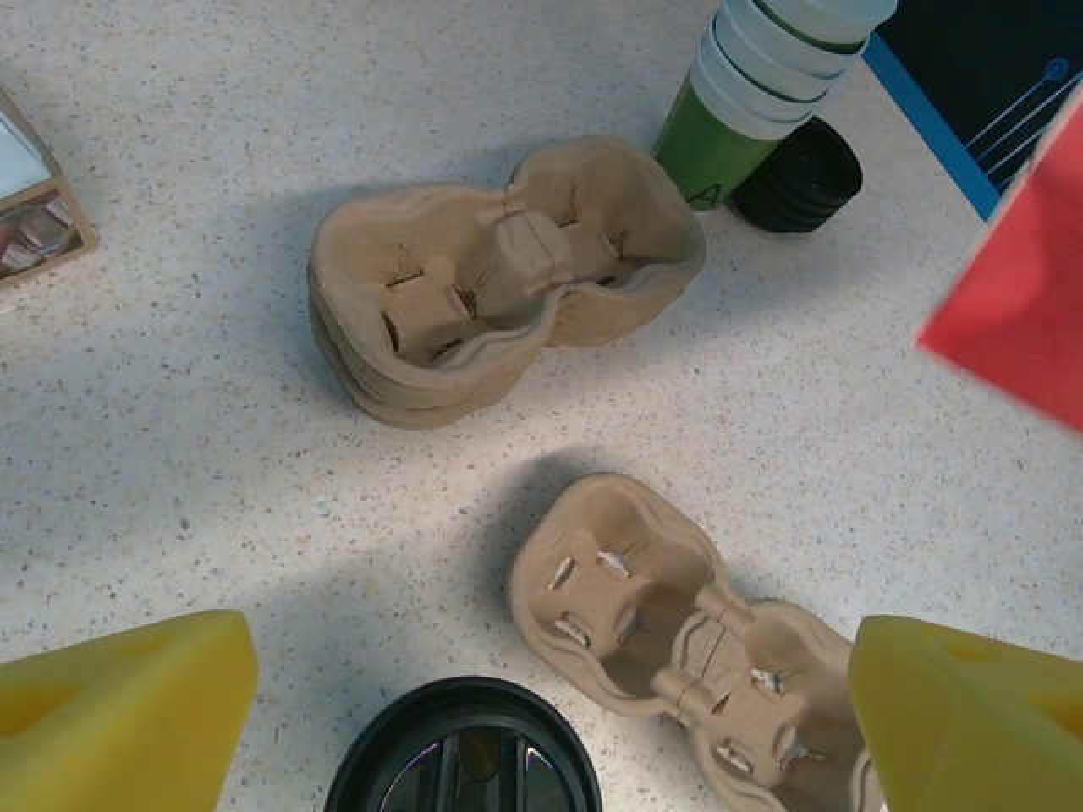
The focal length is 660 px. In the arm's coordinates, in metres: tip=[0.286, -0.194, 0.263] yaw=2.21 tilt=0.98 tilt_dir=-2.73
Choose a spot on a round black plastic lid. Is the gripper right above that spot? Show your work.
Round black plastic lid: pixel (467, 743)
Spot straight below the gripper: (414, 696)
Error right in the picture ≈ 0.017 m
Error up in the picture ≈ -0.014 m
Picture right, in the arm's axes = (cos(yaw), sin(yaw)) = (cos(2.21), sin(2.21)) = (-0.597, 0.803)
Picture up, in the arm's axes = (-sin(yaw), cos(yaw)) = (-0.803, -0.597)
Move = error right × picture right + error up × picture up = 0.017 × (-0.597, 0.803) + (-0.014) × (-0.803, -0.597) = (0.001, 0.022) m
Target = tip + move = (0.286, -0.194) + (0.001, 0.022) = (0.287, -0.172) m
Length of the move = √(0.001² + 0.022²) = 0.022 m
Lined up (within 0.02 m)? 0.022 ≥ 0.02, so no
